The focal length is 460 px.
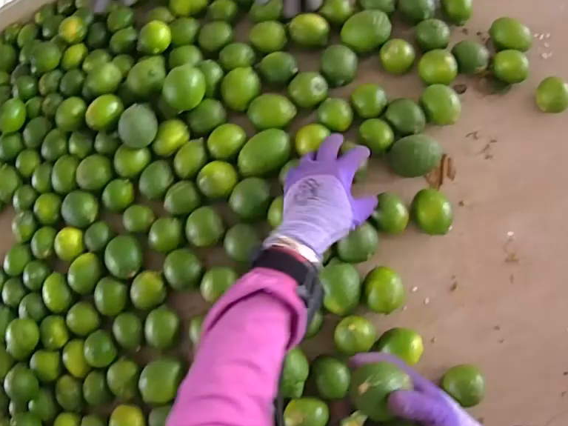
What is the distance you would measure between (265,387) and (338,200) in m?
0.202

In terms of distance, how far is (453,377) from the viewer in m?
0.490

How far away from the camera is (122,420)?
52.5 centimetres

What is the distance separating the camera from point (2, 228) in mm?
690

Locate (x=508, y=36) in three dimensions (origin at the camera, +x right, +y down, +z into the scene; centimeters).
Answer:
(31.4, -25.9, 55.6)

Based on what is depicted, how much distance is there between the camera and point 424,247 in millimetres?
560

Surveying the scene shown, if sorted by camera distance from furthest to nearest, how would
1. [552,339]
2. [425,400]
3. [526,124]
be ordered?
[526,124] → [552,339] → [425,400]

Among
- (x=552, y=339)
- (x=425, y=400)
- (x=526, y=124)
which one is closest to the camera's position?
(x=425, y=400)

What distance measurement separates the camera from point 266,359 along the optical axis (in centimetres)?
36.9

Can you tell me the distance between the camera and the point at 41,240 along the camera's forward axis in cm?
61.3

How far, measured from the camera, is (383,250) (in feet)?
1.851

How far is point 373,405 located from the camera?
34.3 centimetres

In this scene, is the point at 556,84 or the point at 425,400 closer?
the point at 425,400

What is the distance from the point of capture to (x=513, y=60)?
55.4 centimetres

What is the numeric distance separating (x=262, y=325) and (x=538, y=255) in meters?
0.387

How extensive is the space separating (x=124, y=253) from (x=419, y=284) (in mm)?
384

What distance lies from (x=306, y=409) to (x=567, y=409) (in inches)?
14.06

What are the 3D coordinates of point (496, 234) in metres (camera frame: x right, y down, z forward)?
(0.275, 0.023, 0.546)

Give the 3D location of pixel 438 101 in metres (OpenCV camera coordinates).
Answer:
(0.198, -0.147, 0.553)

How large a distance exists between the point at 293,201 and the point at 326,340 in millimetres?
175

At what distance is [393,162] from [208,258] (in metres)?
0.268

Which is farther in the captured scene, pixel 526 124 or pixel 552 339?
pixel 526 124
